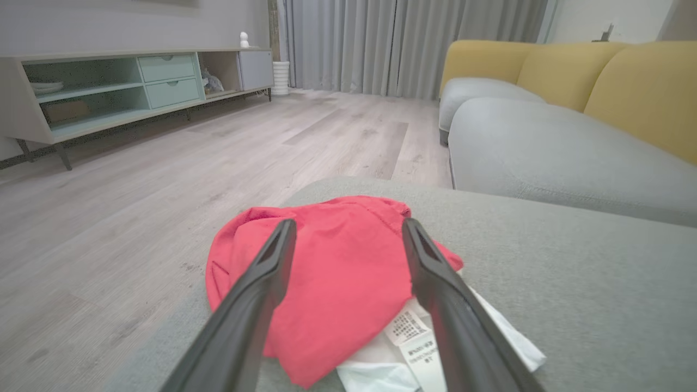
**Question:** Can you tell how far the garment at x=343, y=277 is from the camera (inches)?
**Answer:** 8.1 inches

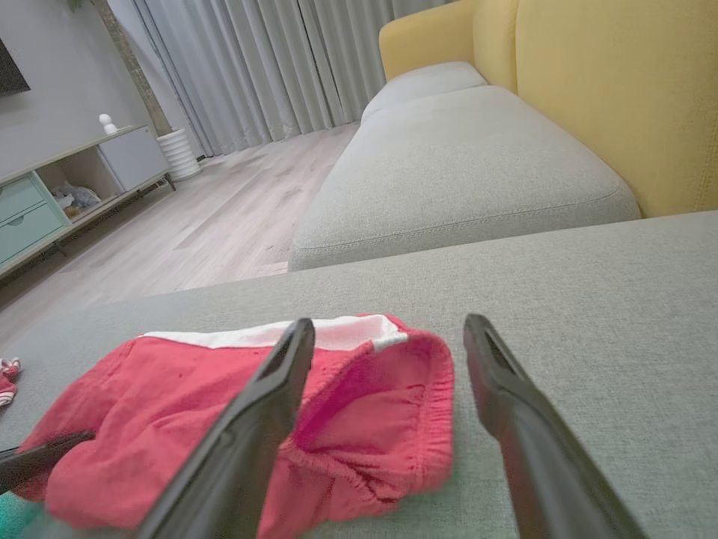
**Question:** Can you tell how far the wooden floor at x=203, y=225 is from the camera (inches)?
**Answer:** 79.2 inches

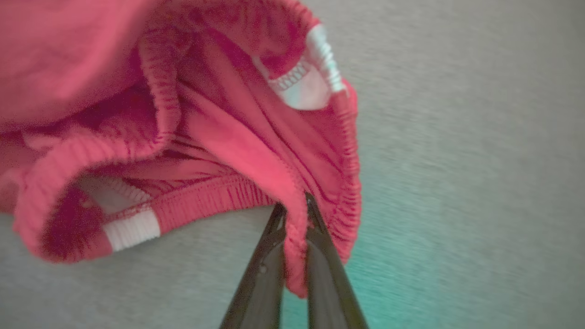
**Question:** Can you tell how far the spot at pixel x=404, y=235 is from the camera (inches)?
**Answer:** 4.5 inches

